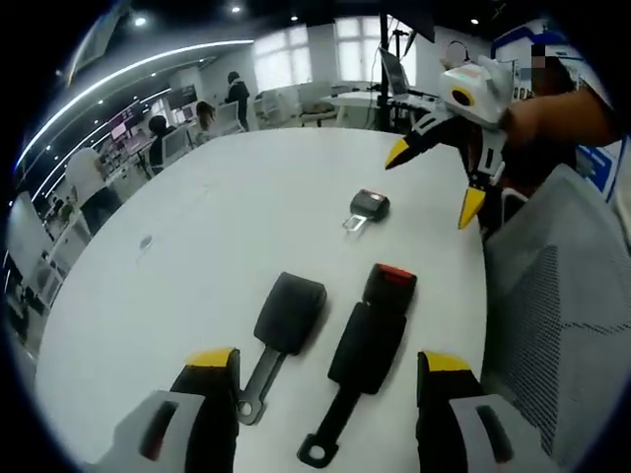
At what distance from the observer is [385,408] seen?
135 millimetres

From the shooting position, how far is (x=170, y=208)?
39.0 centimetres

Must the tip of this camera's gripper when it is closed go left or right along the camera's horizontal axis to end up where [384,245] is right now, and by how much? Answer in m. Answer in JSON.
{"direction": "right", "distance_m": 0.073}

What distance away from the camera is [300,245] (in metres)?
0.27

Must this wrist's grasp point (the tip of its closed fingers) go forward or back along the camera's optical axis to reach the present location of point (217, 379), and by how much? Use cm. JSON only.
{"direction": "back", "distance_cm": 4.8}

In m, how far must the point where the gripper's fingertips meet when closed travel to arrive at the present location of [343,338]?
0.05

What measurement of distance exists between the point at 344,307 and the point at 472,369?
153 mm

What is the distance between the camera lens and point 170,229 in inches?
13.04

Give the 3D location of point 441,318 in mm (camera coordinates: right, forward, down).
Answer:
(122, 185, 72)

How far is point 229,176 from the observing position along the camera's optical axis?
0.45 meters

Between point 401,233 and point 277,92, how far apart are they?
3780 millimetres

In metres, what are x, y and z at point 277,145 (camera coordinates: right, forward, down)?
(-0.141, 0.567, -0.318)

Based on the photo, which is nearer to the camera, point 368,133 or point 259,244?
point 259,244

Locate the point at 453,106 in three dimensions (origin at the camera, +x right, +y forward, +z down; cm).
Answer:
(15.3, 16.9, -17.0)

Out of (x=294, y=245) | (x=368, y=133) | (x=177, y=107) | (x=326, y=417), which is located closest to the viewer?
(x=326, y=417)

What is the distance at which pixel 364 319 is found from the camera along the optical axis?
0.546 ft

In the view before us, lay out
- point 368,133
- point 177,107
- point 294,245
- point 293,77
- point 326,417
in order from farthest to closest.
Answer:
1. point 293,77
2. point 177,107
3. point 368,133
4. point 294,245
5. point 326,417

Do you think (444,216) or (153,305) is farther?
(444,216)

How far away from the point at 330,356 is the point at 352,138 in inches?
23.04

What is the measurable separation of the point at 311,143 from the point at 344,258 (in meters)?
0.44

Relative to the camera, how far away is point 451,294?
0.665 feet

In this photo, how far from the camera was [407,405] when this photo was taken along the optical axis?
13.3cm

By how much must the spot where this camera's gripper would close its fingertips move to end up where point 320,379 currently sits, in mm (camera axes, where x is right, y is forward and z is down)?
(-6, 44, 56)

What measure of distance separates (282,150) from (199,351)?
1.711ft

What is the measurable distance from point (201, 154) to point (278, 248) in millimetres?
685

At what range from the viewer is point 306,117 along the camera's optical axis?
213.3 cm

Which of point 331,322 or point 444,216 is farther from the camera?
point 444,216
